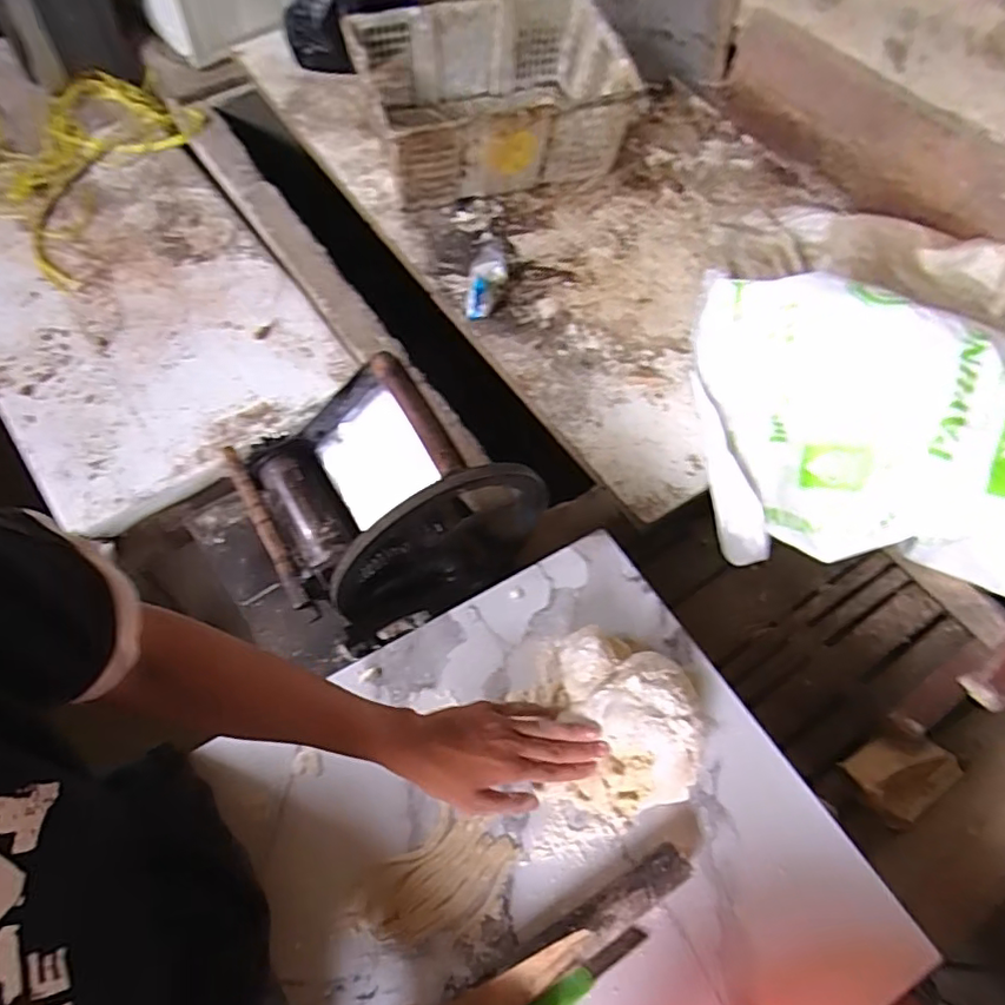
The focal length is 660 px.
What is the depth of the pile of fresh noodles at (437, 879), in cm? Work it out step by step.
Endpoints: (378, 938), (508, 834)
Physical span ≈ 14.7 cm
Span in pixels = √((508 - 378)² + (938 - 834)²) = 166 px
Depth = focal length × physical span / span in pixels = 660 × 14.7 / 166 = 58.4 cm
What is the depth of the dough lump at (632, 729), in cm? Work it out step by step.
Endpoints: (613, 635), (613, 822)
Physical span ≈ 17.3 cm
Span in pixels = 822 - 635 = 187 px
Depth = focal length × physical span / span in pixels = 660 × 17.3 / 187 = 61.1 cm
